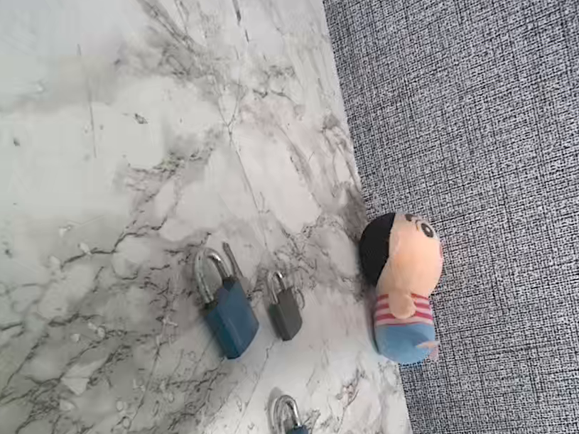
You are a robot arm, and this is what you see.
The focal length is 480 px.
Operator: Which one is more in the foreground, the spot at <491, 261> or the spot at <327, 323>?
Robot: the spot at <327, 323>
Operator: Which one is more in the foreground, the spot at <107, 275> or the spot at <577, 121>?
Robot: the spot at <107, 275>
Operator: Which one is more in the foreground, the spot at <50, 116> or the spot at <463, 339>?
Robot: the spot at <50, 116>
Operator: How far is the spot at <457, 188> from me, looking through this camera?
Robot: 70.2 centimetres
Operator: Taking depth into account, what's the distance between the spot at <327, 323> and the spot at <491, 261>?
Robot: 33.7 centimetres
